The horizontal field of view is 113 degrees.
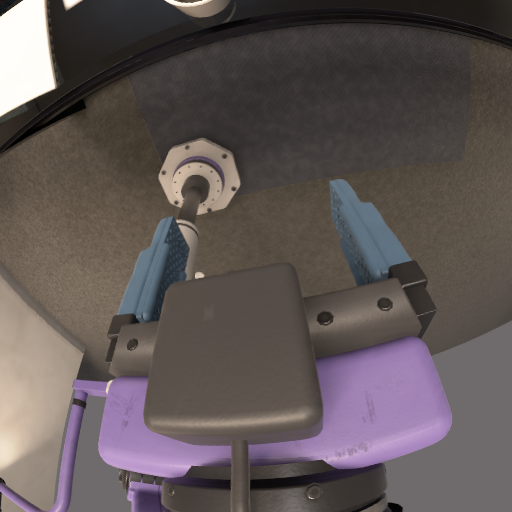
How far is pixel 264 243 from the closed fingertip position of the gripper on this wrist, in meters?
1.282

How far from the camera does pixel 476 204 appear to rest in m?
1.276

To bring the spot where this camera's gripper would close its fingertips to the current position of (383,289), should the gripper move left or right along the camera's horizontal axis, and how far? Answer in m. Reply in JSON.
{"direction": "right", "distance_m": 0.039}

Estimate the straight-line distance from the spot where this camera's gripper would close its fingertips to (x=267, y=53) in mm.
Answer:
984

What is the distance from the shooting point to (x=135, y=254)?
144.3 cm

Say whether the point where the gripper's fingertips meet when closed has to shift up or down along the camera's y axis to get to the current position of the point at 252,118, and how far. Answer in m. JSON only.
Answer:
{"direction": "up", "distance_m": 0.546}

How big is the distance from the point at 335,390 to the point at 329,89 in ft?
3.727

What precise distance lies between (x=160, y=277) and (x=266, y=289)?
0.262 feet

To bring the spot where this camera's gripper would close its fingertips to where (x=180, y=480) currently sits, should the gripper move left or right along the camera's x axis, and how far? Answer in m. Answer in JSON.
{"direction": "left", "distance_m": 0.016}

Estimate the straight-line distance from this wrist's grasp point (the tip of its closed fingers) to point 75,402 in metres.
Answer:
0.635

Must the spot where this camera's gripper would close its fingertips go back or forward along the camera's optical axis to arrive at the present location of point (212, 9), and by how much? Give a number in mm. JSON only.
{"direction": "forward", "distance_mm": 36}

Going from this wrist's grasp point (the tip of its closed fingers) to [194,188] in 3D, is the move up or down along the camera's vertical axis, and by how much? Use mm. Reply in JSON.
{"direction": "up", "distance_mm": 244}

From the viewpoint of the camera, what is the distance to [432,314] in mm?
70

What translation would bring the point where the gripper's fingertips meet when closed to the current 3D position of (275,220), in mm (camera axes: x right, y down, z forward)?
(103, -161, 1180)

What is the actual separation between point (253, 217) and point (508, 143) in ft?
5.652

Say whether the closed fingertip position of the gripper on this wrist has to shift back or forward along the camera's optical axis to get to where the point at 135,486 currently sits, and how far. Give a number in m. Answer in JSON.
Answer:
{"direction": "forward", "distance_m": 0.039}

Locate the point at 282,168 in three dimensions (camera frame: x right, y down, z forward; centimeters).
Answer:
(12.1, -40.0, 113.2)

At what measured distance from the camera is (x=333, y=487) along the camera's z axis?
3.4 centimetres

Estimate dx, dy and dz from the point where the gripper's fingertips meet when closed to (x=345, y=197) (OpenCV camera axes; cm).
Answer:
(4.7, -0.6, -3.1)

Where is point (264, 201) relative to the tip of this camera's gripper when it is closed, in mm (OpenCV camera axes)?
(43, -245, 1100)
